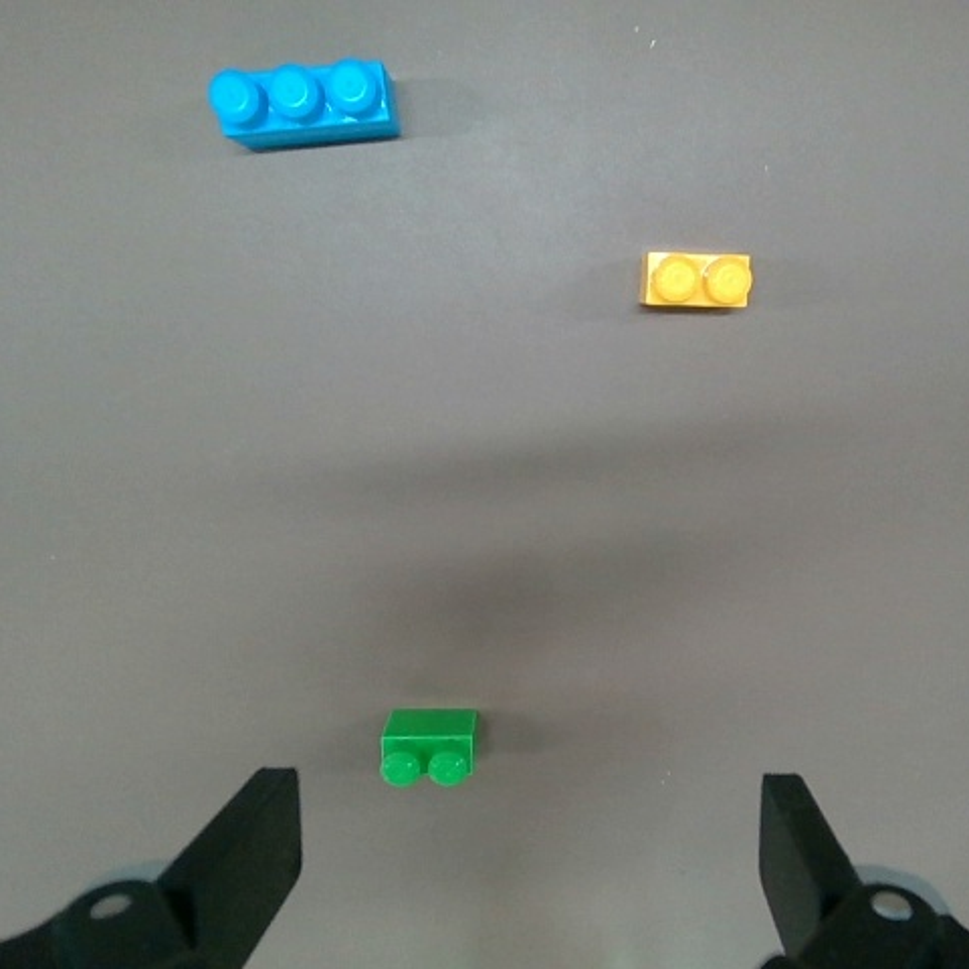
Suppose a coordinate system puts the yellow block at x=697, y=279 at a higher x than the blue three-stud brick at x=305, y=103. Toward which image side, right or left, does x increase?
right

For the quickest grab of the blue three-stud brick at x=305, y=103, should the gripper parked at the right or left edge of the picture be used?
left

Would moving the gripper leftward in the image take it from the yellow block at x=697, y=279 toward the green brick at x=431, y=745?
yes

